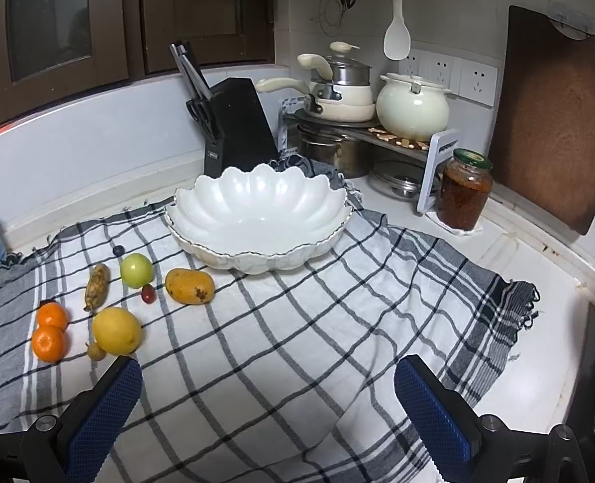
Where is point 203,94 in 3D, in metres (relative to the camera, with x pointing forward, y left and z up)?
(0.527, 0.173, 0.288)

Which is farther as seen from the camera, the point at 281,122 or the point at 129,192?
the point at 281,122

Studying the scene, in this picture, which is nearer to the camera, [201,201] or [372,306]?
[372,306]

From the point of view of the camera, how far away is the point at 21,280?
1.240 ft

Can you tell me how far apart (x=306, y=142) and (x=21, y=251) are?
69.1 cm

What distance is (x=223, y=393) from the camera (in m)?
0.274

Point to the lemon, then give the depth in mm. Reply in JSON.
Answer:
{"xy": [117, 331], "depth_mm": 276}

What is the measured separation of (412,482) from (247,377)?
200 mm

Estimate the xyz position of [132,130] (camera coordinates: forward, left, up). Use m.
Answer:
(0.561, 0.346, 0.248)

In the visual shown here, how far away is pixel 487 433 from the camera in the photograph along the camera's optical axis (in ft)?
0.193

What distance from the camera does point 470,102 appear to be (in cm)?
55.4

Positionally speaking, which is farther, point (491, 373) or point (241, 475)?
point (491, 373)

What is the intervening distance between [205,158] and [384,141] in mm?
392

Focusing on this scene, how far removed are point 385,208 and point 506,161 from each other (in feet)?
0.958

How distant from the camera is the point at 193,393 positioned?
27.0 cm

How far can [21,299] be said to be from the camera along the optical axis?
344 mm

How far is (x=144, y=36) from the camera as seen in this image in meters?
0.519

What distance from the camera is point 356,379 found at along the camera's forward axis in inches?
11.60
